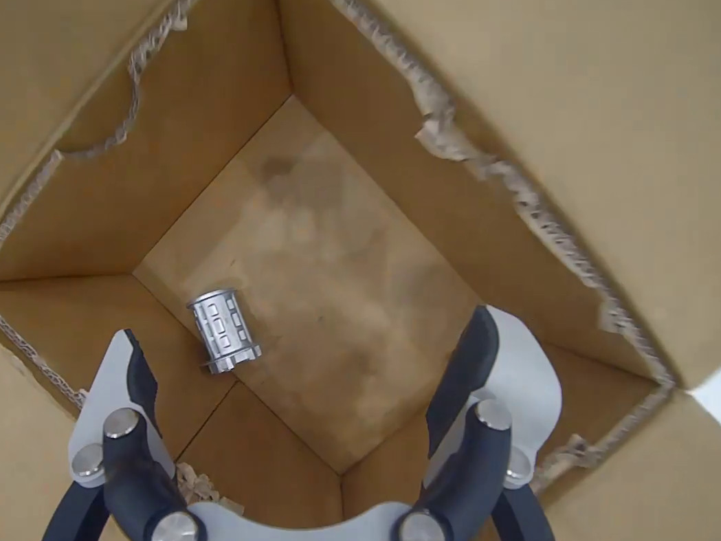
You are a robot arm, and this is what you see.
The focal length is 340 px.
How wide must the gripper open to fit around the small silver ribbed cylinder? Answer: Measured across, the small silver ribbed cylinder comes to 3.9 centimeters.
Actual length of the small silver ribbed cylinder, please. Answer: Tip to tip, the small silver ribbed cylinder measures about 6.7 centimeters.
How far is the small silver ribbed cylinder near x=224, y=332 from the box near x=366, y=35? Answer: The actual distance between the small silver ribbed cylinder and the box is close to 23.0 centimeters.
